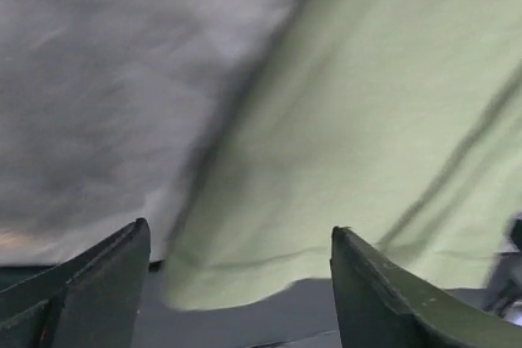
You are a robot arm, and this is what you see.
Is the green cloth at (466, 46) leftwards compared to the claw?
Nope

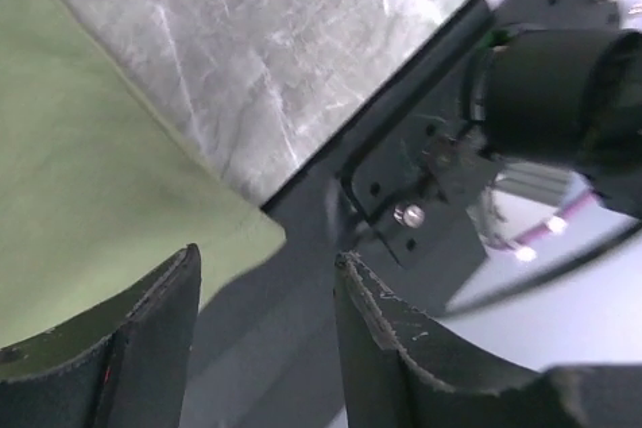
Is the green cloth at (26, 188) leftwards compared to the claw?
Yep

